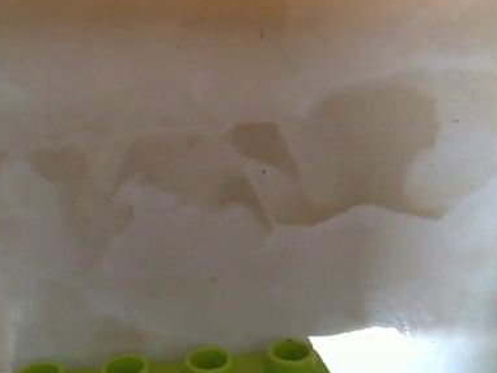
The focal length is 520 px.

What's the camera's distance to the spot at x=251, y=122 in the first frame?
~0.096 metres
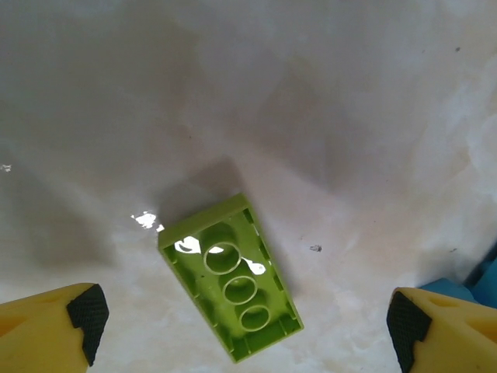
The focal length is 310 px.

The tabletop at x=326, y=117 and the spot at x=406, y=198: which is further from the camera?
The spot at x=406, y=198
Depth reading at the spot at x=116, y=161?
~0.095 metres
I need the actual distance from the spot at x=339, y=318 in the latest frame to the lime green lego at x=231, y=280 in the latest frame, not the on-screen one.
~0.073 metres
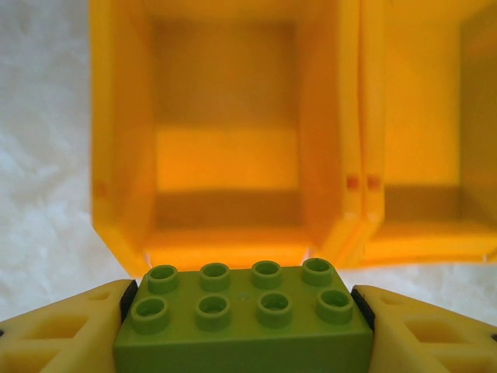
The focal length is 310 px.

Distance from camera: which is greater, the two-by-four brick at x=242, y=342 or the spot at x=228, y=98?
The spot at x=228, y=98
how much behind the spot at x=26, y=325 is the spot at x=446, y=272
~0.161 metres
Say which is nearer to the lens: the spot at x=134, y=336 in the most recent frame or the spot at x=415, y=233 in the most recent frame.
The spot at x=134, y=336 in the most recent frame
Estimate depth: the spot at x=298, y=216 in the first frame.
~0.102 metres
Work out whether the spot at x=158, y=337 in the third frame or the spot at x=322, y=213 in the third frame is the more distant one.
The spot at x=322, y=213 in the third frame
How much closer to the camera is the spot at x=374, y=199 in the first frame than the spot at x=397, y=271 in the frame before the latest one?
0.042 metres
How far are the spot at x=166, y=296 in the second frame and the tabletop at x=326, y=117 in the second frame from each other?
~0.090 metres
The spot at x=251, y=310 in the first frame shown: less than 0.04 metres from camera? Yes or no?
No
